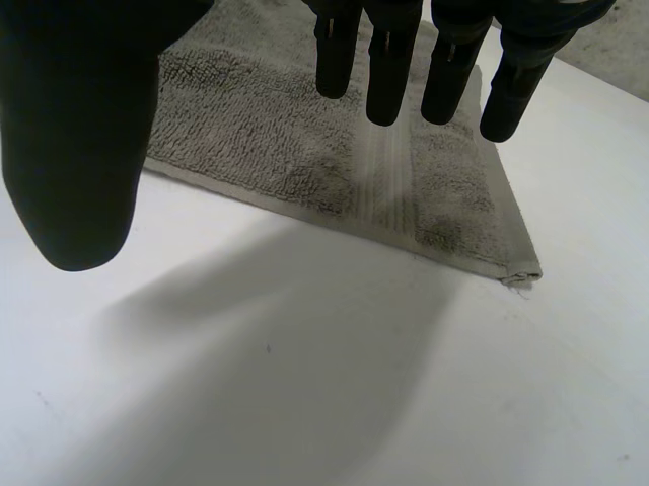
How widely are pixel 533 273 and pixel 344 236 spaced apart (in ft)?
0.317

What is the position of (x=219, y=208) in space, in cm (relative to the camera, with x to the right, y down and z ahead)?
(-4.3, -1.3, 16.9)

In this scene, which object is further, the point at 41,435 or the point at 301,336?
the point at 301,336

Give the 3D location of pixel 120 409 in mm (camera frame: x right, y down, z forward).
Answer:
(-56, 48, 111)

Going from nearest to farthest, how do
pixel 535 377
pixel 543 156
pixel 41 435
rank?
pixel 41 435, pixel 535 377, pixel 543 156

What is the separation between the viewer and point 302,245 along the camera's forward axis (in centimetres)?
16.9

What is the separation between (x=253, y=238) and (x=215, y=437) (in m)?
0.076

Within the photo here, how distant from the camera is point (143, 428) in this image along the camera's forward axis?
0.110 meters

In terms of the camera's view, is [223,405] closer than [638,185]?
Yes

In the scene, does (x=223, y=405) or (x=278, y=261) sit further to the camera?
(x=278, y=261)

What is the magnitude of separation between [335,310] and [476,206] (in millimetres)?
121

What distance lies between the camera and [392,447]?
0.410 feet

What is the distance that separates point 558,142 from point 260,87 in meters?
0.250

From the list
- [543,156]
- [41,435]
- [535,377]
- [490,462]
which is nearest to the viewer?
[41,435]

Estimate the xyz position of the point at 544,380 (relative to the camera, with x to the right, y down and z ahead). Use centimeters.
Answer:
(8.9, 5.6, 15.9)

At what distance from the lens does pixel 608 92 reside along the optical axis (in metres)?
0.501

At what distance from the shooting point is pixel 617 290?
0.700ft

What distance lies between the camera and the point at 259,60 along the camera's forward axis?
258 mm

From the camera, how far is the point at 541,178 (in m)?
0.274

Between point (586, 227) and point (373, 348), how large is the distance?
0.608 feet

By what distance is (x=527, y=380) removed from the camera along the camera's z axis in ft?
0.513

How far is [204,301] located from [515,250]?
15.9 cm

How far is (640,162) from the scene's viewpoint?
359 millimetres
